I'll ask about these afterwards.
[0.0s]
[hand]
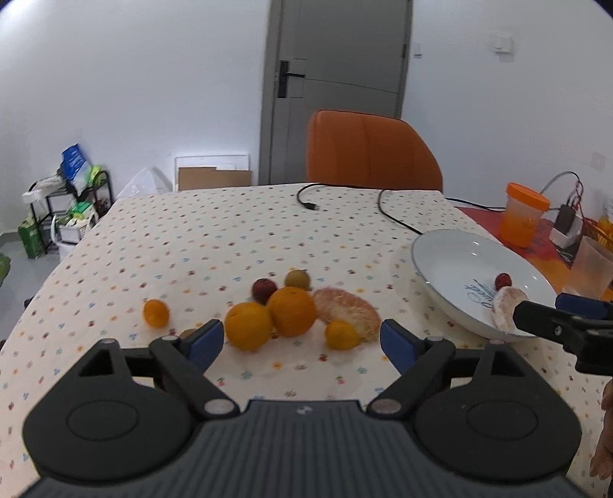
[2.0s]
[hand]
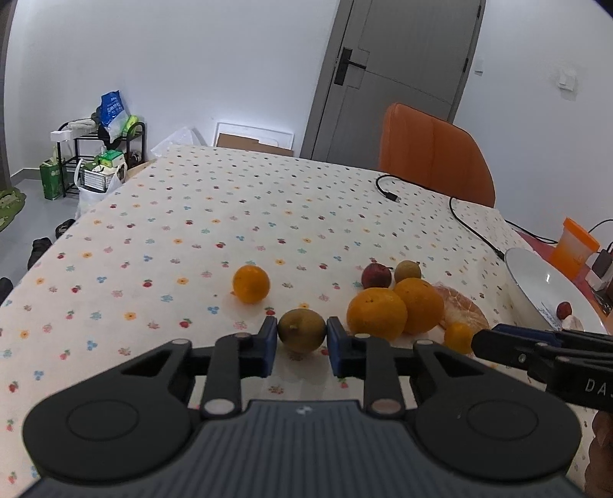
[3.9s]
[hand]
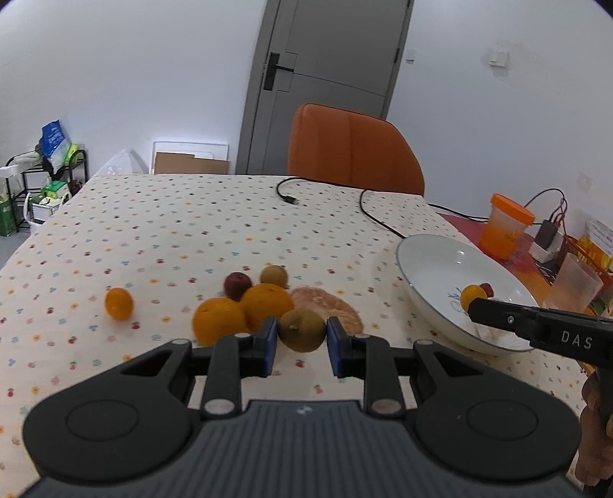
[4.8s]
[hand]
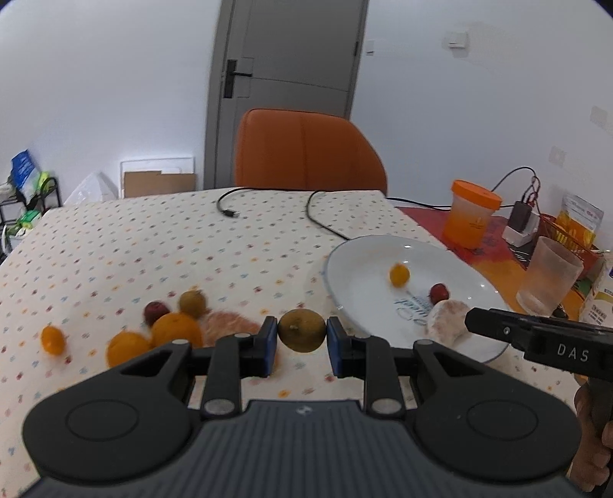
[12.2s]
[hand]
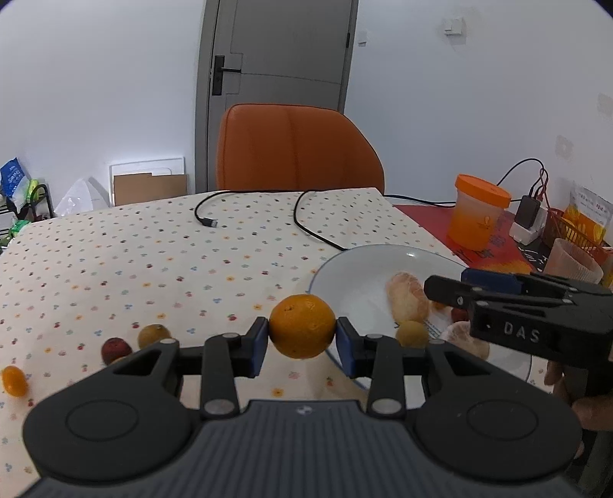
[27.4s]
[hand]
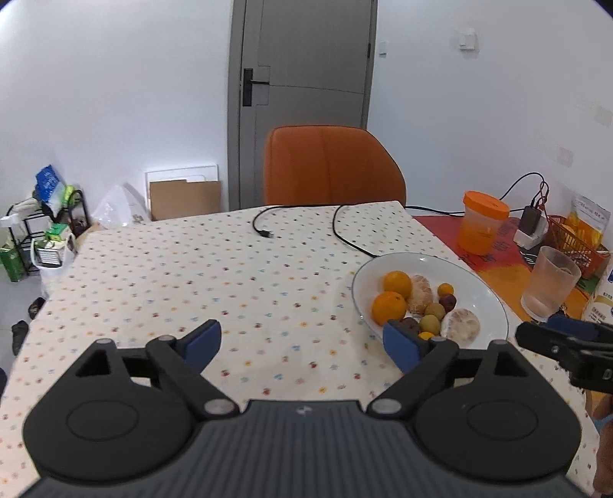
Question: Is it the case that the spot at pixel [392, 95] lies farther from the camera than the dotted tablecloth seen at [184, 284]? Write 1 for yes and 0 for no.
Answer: 1

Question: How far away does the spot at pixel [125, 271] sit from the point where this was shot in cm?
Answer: Somewhere near 38.0 centimetres.

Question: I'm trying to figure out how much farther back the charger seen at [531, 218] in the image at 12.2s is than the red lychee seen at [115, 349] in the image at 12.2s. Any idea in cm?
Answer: Roughly 30.2 centimetres.

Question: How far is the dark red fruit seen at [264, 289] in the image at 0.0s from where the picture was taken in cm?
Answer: 26.3 centimetres, roughly.

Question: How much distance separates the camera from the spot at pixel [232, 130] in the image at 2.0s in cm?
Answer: Roughly 152.7 centimetres.

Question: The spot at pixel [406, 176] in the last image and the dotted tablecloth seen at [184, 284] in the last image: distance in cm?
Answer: Somewhere around 135.1 centimetres.

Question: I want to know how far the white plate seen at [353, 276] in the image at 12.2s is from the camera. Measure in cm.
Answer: That's 27.1 centimetres.

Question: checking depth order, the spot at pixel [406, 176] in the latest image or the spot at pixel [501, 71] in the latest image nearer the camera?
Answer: The spot at pixel [501, 71] in the latest image is in front.

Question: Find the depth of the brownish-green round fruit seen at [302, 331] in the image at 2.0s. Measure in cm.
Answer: About 14.1 centimetres from the camera.

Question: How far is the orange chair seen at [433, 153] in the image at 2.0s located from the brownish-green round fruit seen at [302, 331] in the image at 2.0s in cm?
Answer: About 70.8 centimetres apart.

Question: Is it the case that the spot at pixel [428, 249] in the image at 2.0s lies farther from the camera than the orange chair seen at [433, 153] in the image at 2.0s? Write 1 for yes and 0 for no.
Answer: 0

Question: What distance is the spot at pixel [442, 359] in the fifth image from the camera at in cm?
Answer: Estimated at 7.9 centimetres.

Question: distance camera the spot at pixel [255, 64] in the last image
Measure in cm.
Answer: It's about 135.6 centimetres away.

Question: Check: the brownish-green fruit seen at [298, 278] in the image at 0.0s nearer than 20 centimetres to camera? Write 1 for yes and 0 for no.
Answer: 0

